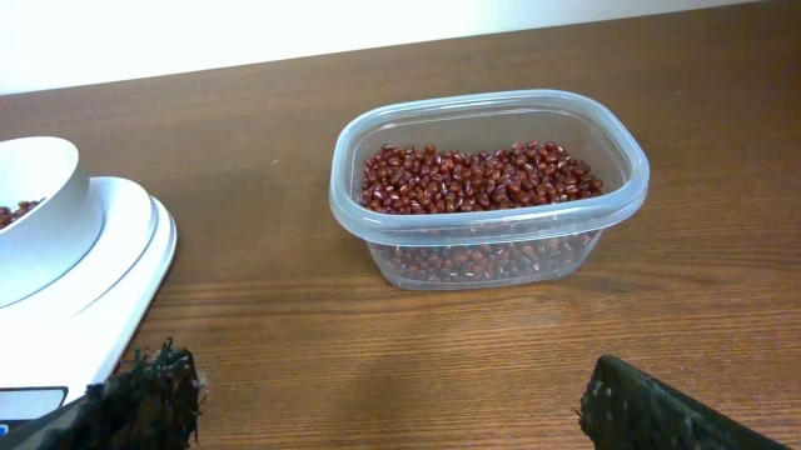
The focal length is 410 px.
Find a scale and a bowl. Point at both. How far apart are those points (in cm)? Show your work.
Scale: pixel (68, 326), depth ≈ 22.6 cm
Bowl: pixel (48, 239), depth ≈ 21.5 cm
Gap in the image plane ≈ 5.0 cm
Depth gap = 22.6 - 21.5 = 1.1 cm
Straight-line distance = √(gap in the image plane² + depth gap²) = √(5.0² + 1.1²) = 5.1 cm
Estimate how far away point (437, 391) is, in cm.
20.3
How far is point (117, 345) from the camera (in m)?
0.225
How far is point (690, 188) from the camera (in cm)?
28.7
